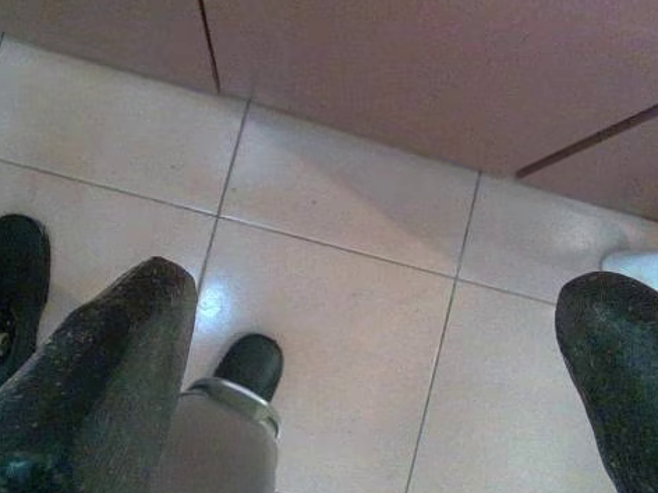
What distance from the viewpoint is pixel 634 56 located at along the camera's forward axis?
13.89 inches

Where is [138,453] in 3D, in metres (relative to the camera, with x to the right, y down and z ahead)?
(-0.026, 0.028, 0.075)

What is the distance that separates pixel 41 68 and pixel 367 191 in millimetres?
410

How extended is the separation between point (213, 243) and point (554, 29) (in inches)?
17.53

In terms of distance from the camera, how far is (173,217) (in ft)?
2.173

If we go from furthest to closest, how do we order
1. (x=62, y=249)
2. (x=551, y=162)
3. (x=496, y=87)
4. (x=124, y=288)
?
(x=62, y=249) → (x=551, y=162) → (x=496, y=87) → (x=124, y=288)

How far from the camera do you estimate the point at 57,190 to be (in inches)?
25.65

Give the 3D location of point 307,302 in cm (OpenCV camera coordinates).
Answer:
(-2.7, 6.8, 67.8)

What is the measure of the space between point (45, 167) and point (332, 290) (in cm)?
36.6

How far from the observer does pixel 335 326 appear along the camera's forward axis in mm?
680

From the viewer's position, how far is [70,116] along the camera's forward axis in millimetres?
657

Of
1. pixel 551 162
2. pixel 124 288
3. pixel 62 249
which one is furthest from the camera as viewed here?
pixel 62 249

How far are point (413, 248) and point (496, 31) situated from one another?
0.354 metres

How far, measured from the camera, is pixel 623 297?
0.084 metres

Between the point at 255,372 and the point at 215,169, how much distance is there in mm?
244

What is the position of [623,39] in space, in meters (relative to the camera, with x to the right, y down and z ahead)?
(0.179, -0.126, 0.341)

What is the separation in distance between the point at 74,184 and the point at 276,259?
0.251 m

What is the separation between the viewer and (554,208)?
72.1cm

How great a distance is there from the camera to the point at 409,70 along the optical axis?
1.469ft

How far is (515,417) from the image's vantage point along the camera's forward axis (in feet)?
2.293

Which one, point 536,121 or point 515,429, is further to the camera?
point 515,429

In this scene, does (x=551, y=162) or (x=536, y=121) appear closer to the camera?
(x=536, y=121)

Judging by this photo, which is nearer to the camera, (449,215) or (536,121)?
(536,121)
